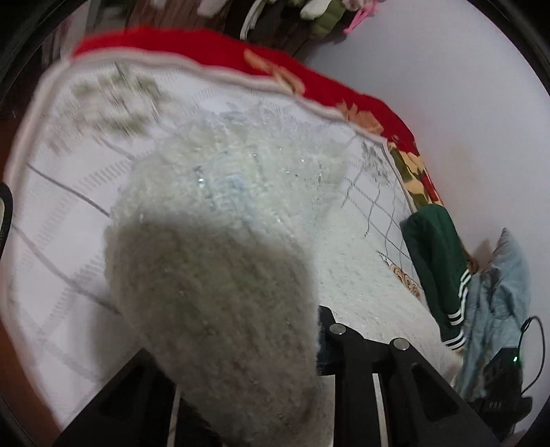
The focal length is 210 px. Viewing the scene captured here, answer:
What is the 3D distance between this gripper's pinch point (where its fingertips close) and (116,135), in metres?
0.201

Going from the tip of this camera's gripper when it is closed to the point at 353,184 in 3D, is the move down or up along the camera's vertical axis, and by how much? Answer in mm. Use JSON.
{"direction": "up", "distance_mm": 129}

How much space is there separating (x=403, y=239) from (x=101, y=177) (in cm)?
53.3

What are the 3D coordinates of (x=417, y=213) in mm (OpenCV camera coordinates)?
(321, -46, 404)

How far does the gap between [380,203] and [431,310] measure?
30.1 centimetres

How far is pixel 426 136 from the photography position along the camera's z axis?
916mm

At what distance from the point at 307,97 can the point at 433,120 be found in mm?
1016

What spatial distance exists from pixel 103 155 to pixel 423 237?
556mm

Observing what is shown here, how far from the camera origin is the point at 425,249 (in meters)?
0.391

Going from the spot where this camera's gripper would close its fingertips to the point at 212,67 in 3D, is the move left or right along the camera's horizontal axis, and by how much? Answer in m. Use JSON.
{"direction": "left", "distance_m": 0.107}

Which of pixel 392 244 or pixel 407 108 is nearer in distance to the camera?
pixel 392 244

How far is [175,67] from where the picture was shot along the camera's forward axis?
0.214m

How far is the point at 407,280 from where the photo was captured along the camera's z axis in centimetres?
38.7

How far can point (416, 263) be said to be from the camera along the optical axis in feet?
1.334

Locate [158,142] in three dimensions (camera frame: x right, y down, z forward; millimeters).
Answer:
(-115, -88, 167)

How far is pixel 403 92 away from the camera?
92.2cm

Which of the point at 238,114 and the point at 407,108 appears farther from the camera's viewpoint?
the point at 407,108

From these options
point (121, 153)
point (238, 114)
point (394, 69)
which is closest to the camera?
point (121, 153)

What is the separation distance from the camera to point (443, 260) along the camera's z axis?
1.213ft

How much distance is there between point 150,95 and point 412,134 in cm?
127.1

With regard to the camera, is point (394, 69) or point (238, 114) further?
point (394, 69)

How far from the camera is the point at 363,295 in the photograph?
0.208m

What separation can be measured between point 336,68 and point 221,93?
1.510 meters

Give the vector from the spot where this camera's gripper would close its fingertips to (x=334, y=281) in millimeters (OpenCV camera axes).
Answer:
(61, 17, 84)

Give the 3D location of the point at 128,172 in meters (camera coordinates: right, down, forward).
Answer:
(-0.132, -0.054, 0.147)

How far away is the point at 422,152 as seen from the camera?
97.3 cm

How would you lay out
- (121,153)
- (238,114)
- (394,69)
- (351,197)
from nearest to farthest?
(121,153) → (238,114) → (351,197) → (394,69)
